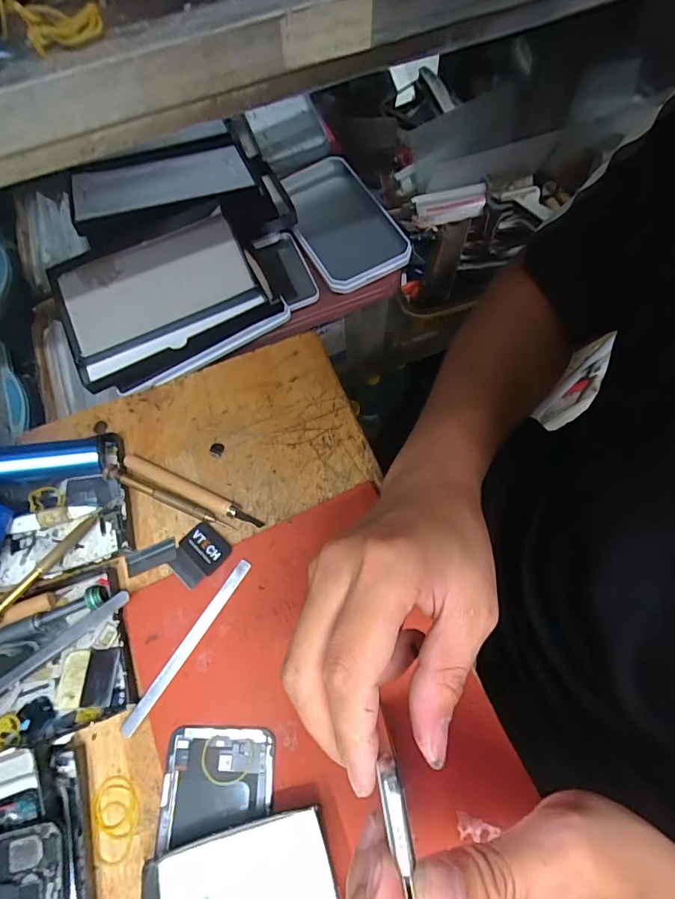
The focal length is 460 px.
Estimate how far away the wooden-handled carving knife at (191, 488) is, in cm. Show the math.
Opposite edges: (122, 459), (261, 528)
Real size parallel to the image plane: about 12.3 cm
Apparent size = sqrt((261 - 122)^2 + (528 - 459)^2) = 155 px
Depth = focal length * real size / apparent size = 460 * 12.3 / 155 = 36.5 cm
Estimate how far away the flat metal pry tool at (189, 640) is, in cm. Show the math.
Opposite edges: (248, 562), (122, 736)
Real size parallel to the image plane: about 15.0 cm
Apparent size = sqrt((248 - 122)^2 + (736 - 562)^2) = 215 px
Depth = focal length * real size / apparent size = 460 * 15.0 / 215 = 32.1 cm
